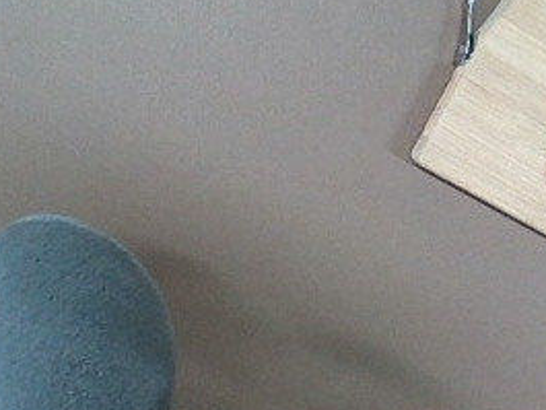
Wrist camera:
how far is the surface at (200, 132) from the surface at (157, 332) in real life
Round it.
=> roughly 25 cm
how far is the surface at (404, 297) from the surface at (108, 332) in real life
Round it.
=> roughly 32 cm
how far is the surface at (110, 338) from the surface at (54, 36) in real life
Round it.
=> roughly 27 cm
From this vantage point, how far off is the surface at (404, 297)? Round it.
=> roughly 52 cm
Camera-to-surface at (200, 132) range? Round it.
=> roughly 47 cm
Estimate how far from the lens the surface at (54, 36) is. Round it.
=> roughly 45 cm
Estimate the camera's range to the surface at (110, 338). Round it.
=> roughly 22 cm
